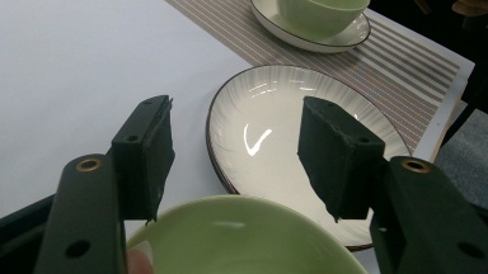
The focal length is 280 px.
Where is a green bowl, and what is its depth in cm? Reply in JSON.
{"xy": [233, 234], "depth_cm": 14.4}
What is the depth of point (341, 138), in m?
0.079
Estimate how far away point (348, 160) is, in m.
0.076
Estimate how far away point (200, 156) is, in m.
0.248
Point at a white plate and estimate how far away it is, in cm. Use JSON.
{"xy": [257, 105], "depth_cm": 27.8}
